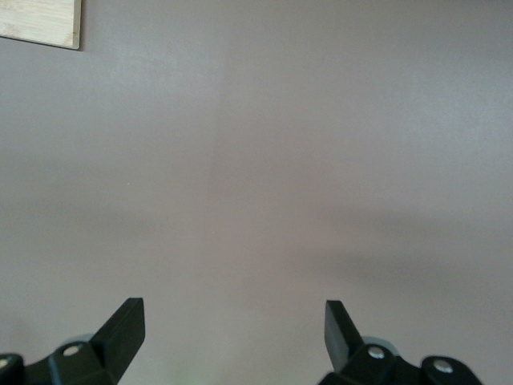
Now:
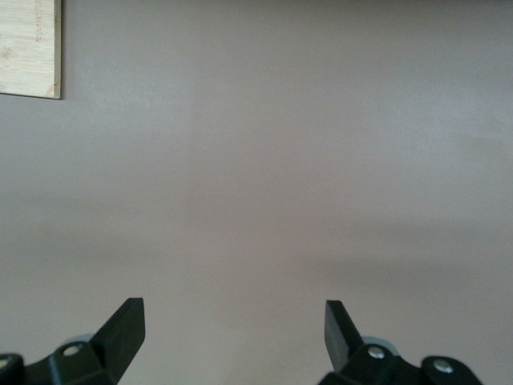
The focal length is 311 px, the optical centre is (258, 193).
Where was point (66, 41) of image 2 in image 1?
out of view
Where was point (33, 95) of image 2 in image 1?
[49, 42]
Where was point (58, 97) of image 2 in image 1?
[76, 47]
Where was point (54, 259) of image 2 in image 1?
[65, 223]
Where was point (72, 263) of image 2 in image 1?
[84, 229]
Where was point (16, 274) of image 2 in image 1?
[26, 236]
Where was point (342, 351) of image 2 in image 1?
on the gripper
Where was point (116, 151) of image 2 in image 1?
[137, 112]
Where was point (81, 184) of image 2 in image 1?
[97, 145]
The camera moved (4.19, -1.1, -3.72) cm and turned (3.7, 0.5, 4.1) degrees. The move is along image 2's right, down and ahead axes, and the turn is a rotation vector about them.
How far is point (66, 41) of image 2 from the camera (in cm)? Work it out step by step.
Match in image 1: out of view, so can't triangulate
Depth by eye ≈ 52.5 cm
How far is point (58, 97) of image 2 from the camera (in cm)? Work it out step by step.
Match in image 1: (76, 47)
Lens distortion: small
With the camera's turn undone = (76, 47) rotated by (-3.7, -0.5, -4.1) degrees = (68, 83)
Parallax in y = 83 − 97 = -14 px
Pixels from centre = 83 − 193 = -110 px
Depth = (focal length × move down − pixels from centre × move ahead) ÷ parallax = (311 × (-1.1) − (-110) × (-3.72)) ÷ (-14) = (-342.1 − 409.2) ÷ (-14) = -751.3 ÷ (-14) = 53.7 cm
